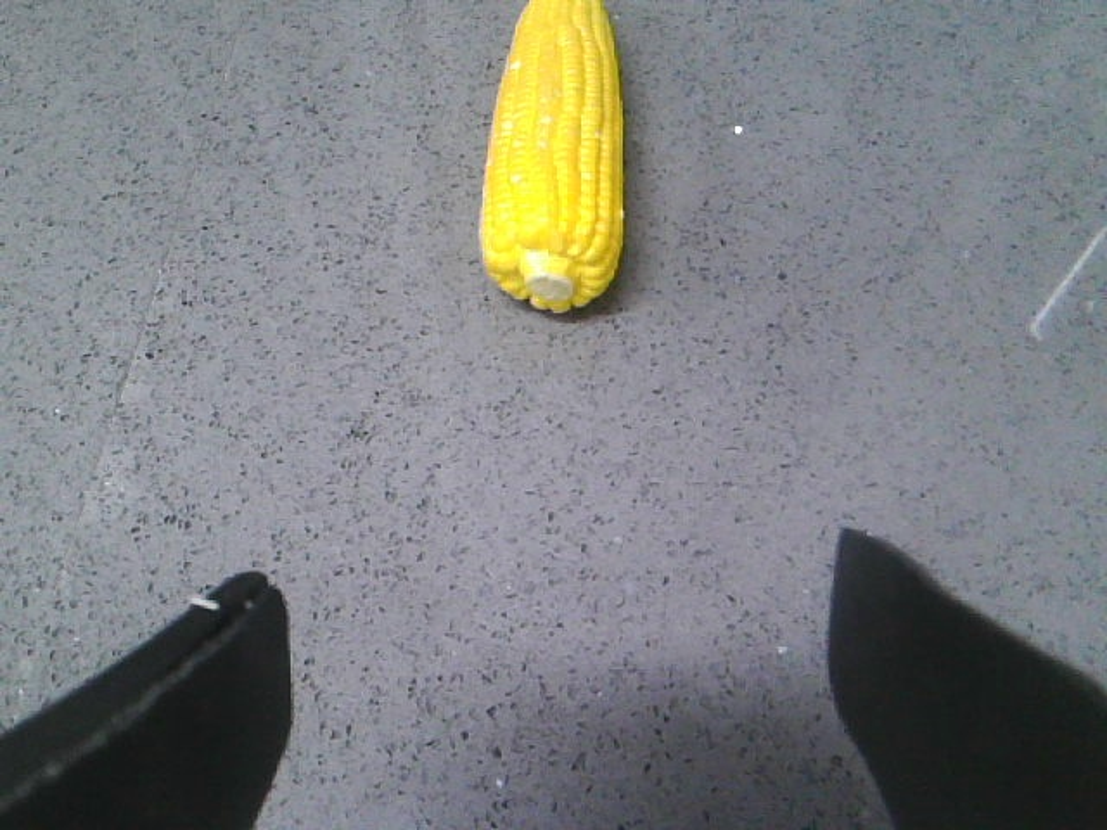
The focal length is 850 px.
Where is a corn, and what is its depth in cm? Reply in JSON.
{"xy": [550, 215], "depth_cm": 28.3}
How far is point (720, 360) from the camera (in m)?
0.307
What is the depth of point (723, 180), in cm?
35.4
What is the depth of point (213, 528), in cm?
27.1
